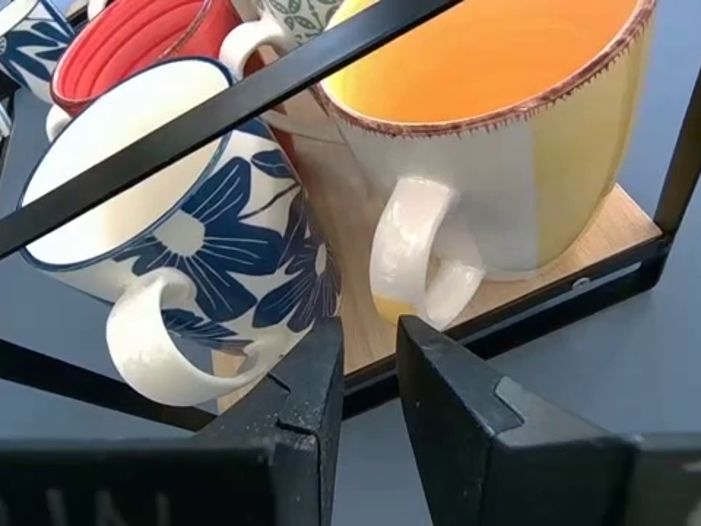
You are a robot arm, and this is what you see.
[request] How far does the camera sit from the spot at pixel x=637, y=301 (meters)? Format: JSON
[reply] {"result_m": 0.232}
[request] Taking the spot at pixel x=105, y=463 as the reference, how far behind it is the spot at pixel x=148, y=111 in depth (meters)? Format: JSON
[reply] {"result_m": 0.139}
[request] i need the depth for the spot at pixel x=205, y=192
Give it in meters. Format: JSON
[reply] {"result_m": 0.134}
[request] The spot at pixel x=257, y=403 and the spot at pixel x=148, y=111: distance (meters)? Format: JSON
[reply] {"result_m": 0.145}
